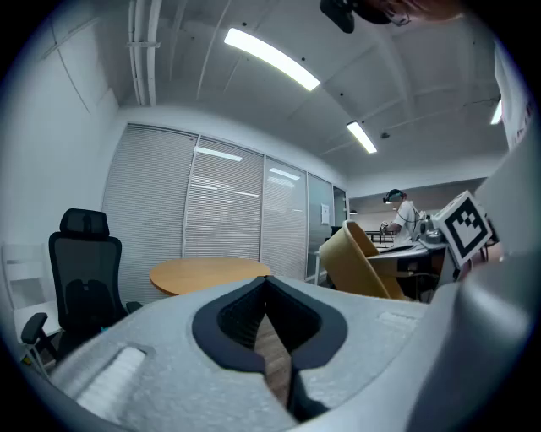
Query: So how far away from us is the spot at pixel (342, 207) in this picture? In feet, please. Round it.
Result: 12 ft.
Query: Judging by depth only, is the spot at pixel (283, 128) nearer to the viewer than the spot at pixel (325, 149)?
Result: Yes.
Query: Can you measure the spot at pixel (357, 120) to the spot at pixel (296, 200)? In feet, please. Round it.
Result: 8 ft.
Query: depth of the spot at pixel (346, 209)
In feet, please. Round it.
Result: 12 ft.
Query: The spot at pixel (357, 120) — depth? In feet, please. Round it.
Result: 7 ft.
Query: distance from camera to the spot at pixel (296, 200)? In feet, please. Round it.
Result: 8 ft.
